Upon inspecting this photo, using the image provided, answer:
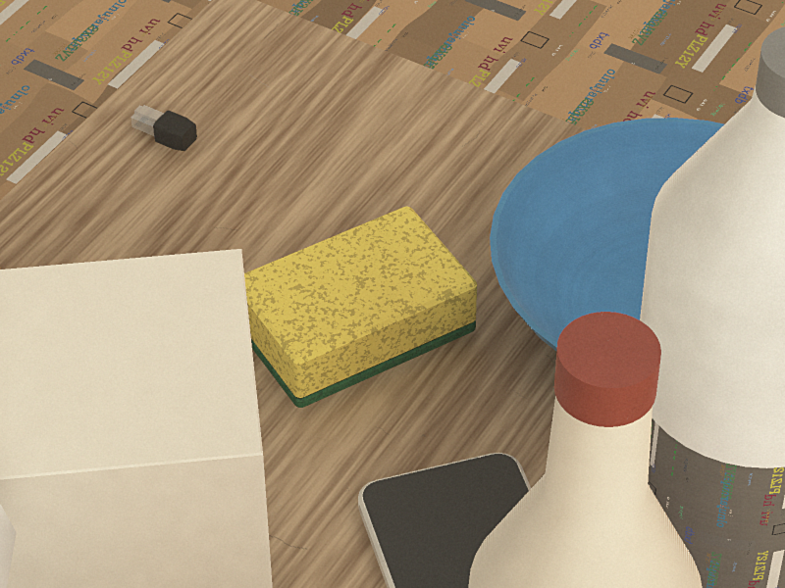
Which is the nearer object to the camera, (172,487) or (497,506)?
(172,487)

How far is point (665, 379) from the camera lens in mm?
797

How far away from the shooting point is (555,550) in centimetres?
68.6

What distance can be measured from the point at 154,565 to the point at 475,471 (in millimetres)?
153

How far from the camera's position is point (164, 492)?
894mm

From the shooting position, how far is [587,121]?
2.10 meters

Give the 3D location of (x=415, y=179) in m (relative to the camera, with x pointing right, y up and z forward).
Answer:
(0.012, 0.058, 1.133)

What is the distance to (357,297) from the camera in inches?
40.55

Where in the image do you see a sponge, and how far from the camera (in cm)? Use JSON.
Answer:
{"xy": [357, 306], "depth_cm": 102.6}

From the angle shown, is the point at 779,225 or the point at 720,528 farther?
the point at 720,528

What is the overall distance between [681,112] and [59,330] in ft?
4.14

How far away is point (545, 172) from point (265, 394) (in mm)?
176

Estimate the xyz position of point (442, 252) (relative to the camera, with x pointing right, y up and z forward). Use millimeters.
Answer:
(23, 20, 1050)

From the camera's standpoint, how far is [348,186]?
44.48 inches

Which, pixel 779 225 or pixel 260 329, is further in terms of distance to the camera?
pixel 260 329

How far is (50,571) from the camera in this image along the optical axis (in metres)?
0.92

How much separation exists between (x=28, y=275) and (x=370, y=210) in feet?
0.73

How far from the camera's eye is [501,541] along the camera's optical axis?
71.0 cm
